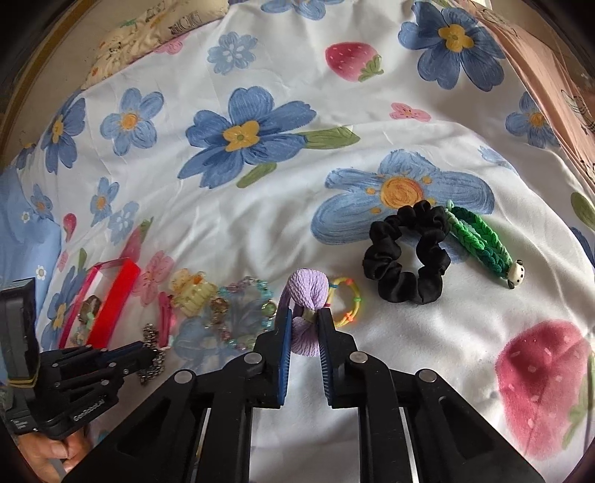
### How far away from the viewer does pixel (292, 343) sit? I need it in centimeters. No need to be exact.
12 centimeters.

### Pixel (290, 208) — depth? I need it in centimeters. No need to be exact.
23 centimeters.

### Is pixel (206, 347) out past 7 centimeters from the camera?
Yes.

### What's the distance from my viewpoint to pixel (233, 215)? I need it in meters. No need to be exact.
0.26 meters.

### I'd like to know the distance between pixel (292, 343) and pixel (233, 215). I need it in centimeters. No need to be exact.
18 centimeters.

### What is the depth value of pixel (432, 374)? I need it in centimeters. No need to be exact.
6 centimeters.

